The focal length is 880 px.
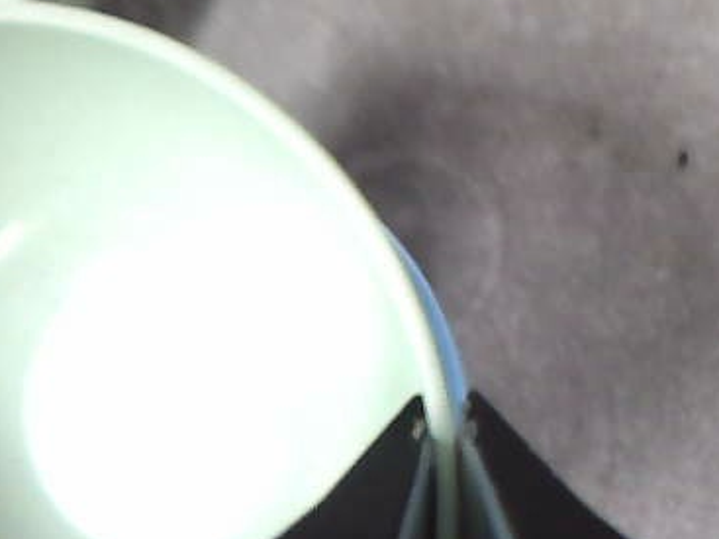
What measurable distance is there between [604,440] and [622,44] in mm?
106

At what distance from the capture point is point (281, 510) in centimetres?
17.4

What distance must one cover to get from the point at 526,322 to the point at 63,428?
0.114 metres

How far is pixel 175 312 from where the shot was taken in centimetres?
17.8

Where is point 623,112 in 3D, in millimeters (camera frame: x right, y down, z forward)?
(70, -42, 230)

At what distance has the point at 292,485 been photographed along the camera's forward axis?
0.568ft

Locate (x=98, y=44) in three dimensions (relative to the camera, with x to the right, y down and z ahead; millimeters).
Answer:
(-40, -35, 141)

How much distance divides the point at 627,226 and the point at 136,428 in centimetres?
12.9

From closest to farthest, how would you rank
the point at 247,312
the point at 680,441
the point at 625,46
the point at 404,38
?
1. the point at 247,312
2. the point at 680,441
3. the point at 625,46
4. the point at 404,38

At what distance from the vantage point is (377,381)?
15.6cm

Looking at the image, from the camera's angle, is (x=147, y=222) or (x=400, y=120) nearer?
(x=147, y=222)

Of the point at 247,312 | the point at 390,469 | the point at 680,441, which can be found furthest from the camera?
the point at 680,441

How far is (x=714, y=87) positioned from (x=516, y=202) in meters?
0.060

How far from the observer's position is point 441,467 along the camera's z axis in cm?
11.6

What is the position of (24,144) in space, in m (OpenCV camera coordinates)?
(-0.059, -0.022, 0.164)

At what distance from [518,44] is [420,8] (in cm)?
3.2

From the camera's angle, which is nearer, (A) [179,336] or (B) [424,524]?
(B) [424,524]

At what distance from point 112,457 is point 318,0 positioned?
0.493 feet

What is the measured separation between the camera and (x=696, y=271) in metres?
0.217

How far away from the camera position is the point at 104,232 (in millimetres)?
176

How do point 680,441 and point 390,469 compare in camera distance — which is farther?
point 680,441

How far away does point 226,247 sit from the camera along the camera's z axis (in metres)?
0.170

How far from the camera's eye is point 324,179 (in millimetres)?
121
